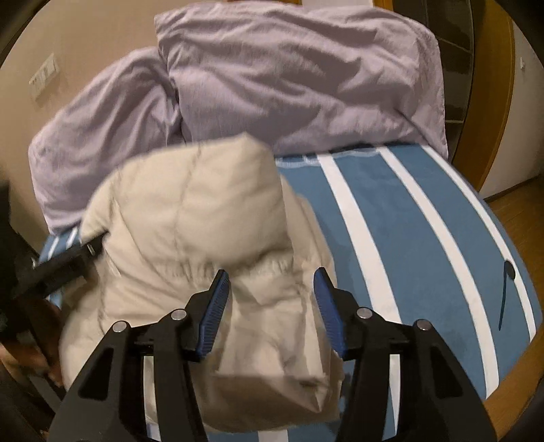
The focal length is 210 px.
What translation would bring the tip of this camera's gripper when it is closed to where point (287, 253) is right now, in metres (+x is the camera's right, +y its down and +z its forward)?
(0.010, -0.014, 0.013)

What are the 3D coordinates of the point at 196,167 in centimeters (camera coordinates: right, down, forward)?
(-5.7, -4.1, 14.8)

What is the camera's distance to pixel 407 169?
0.319m

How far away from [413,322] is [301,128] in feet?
1.114

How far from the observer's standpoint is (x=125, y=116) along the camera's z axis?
1.040ft

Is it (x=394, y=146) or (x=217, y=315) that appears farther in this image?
(x=394, y=146)

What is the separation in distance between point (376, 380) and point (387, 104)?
1.454 ft

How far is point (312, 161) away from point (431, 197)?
0.223 m

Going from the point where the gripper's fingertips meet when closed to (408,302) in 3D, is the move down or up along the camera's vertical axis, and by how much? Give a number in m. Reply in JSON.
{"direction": "down", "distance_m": 0.053}

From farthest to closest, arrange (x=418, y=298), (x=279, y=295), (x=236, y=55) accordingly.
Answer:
(x=236, y=55), (x=418, y=298), (x=279, y=295)

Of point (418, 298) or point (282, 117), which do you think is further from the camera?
point (282, 117)

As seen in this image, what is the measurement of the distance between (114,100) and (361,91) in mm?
492

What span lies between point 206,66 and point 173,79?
0.229ft

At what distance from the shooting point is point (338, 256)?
9.37 inches

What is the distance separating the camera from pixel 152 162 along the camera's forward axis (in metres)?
0.166

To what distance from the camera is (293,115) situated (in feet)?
1.063

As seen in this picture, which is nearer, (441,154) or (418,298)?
(418,298)

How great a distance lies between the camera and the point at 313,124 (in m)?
0.337

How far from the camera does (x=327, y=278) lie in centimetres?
10.3

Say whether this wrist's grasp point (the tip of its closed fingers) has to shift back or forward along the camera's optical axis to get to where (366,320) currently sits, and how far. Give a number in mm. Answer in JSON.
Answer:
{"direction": "back", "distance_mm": 60}

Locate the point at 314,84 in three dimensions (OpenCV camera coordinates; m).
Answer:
(0.074, -0.237, 0.302)

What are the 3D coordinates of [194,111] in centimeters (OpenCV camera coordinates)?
(-14.0, -20.0, 32.4)

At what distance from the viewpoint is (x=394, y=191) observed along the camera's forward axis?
28.9 cm

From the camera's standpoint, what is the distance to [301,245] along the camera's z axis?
0.153 metres

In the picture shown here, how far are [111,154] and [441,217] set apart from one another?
0.621 m

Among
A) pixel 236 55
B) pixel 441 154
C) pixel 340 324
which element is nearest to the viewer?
pixel 340 324

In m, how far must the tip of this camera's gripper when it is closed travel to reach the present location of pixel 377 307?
0.138
